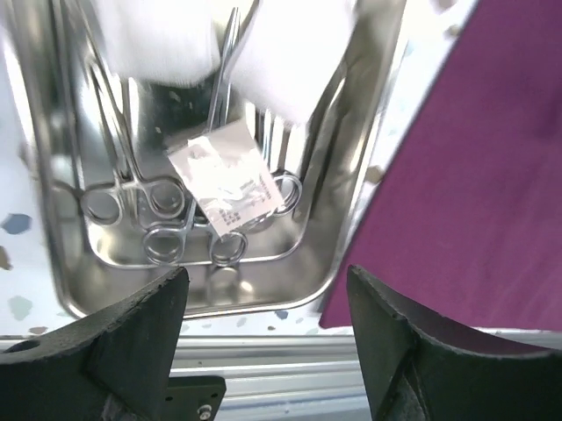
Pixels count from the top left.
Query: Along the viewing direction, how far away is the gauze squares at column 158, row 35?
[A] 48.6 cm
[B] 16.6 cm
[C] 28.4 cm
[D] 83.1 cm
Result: B
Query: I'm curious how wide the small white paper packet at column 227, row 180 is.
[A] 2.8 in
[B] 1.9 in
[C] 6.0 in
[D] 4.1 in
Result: B
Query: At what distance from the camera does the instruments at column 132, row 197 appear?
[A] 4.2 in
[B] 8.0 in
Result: B
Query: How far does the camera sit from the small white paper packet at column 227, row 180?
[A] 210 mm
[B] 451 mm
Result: A
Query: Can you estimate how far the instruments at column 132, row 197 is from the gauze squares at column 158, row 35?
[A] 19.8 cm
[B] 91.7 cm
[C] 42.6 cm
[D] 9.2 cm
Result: D
